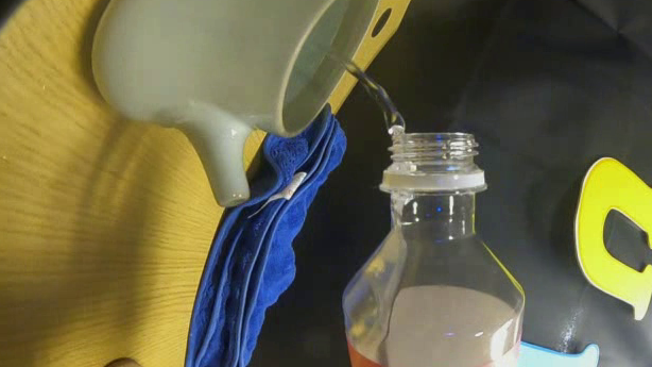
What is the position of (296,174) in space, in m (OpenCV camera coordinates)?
(-0.027, -0.009, 0.308)

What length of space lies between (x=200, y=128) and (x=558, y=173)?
0.66 m

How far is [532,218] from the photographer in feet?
1.69

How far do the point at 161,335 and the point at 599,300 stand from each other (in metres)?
0.72

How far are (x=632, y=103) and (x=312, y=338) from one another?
0.99 meters

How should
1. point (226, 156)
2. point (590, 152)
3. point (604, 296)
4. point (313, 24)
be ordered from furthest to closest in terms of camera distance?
point (590, 152) > point (604, 296) > point (226, 156) > point (313, 24)

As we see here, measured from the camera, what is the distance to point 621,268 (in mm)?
490

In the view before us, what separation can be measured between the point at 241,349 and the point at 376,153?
395 millimetres

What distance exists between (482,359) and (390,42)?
0.70 m

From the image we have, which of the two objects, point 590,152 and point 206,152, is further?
point 590,152

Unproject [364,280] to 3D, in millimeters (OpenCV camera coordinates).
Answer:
(11, 32, 96)

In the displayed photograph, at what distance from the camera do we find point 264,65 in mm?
69

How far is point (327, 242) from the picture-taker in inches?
19.88

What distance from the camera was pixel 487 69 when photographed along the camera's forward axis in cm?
62.5

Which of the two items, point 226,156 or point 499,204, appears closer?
point 226,156

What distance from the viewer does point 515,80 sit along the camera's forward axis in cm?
61.6

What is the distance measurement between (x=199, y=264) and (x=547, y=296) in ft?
1.81

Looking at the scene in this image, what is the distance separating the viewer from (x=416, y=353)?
0.07 m

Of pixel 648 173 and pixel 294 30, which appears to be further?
pixel 648 173

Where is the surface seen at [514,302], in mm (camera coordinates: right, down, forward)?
(53, 38, 80)

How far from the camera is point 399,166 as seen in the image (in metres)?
0.09

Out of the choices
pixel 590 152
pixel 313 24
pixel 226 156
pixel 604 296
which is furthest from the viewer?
pixel 590 152

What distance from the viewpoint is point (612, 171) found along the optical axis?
0.55m
